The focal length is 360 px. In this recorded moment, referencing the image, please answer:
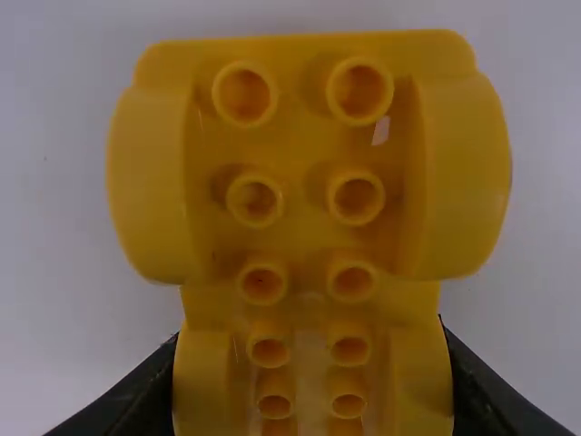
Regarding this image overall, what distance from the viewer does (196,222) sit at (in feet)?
0.20

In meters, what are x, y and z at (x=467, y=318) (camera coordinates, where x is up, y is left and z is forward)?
(-0.030, -0.051, 0.107)

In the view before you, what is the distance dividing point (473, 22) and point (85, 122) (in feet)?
0.31

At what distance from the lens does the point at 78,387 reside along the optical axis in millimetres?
128

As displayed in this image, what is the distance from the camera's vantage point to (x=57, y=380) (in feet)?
0.42

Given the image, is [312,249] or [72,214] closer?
[312,249]

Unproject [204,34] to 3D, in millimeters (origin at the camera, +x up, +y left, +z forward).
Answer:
(43, 21, 81)

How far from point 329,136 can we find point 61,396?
14.0cm

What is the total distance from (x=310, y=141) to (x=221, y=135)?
0.053 ft

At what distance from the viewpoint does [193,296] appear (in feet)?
0.25

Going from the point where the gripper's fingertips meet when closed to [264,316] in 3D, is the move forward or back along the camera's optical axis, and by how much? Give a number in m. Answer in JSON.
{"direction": "back", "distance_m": 0.017}

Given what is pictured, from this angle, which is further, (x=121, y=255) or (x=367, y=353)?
(x=121, y=255)

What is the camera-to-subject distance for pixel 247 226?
0.226 feet

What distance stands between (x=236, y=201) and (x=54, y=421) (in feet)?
0.45

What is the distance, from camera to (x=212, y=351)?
7.6cm

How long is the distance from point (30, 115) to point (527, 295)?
0.477ft

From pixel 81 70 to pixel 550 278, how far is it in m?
0.14

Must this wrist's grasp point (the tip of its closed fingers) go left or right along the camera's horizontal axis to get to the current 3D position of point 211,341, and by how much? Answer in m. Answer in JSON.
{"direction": "left", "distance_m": 0.020}

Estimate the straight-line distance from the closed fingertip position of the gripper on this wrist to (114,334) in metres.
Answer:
0.07

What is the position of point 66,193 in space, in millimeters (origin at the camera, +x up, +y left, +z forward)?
(8, 65, 98)

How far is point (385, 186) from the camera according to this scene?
0.06 metres

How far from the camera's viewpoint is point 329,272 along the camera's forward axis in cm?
6.8

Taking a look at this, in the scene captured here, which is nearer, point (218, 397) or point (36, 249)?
point (218, 397)

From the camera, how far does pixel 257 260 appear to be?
69 mm

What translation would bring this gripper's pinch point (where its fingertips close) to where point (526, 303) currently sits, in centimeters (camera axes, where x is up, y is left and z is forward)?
(1.0, -6.7, 0.9)
